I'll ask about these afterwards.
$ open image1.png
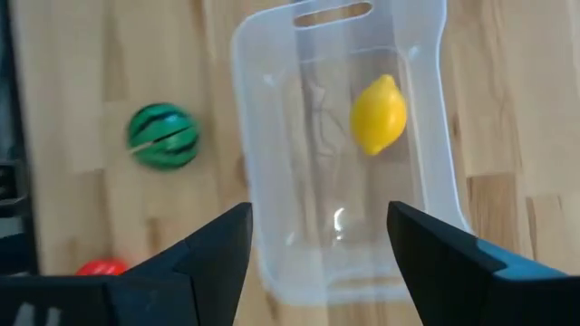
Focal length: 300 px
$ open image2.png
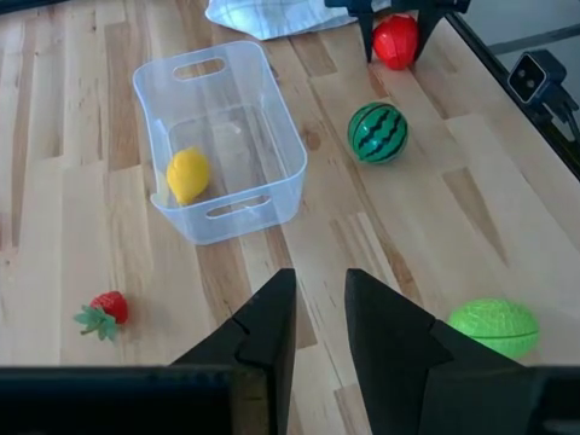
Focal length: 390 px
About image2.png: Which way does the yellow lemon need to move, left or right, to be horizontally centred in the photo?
Right.

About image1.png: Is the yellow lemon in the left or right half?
Right.

